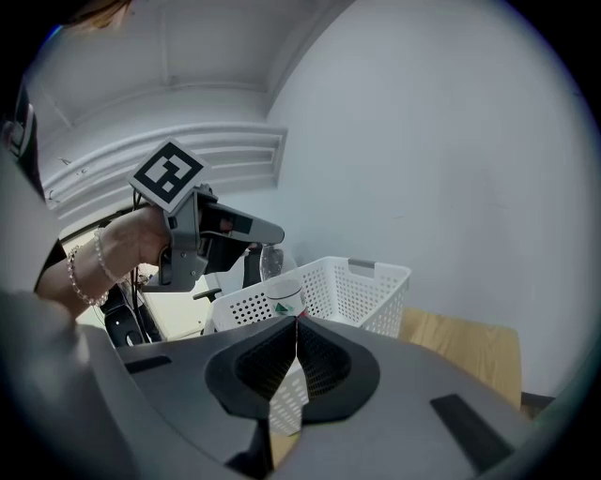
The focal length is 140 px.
(1) How far is the basket located at <368, 290> away from the point at <200, 283> (feet)?
Solution: roughly 5.8 ft
(2) Tell me how far it is between the point at <321, 157> and the point at <241, 284>. (Unit: feet)
Solution: roughly 4.7 ft
(3) Is the basket located at <368, 290> more remote from the camera than the point at <235, 158>?
Solution: nope
(4) Going by depth from the camera, is the point at <250, 198> the nearer one relative to the point at <316, 224>?
Solution: nope
(5) Could you check if the point at <200, 283> is closer to the camera than 2 ft?
Solution: nope
(6) depth check: the point at <321, 157> beyond the point at <241, 284>?
Solution: nope
(7) What is the distance between the camera and the point at <285, 167> (feet)?
Solution: roughly 4.5 ft
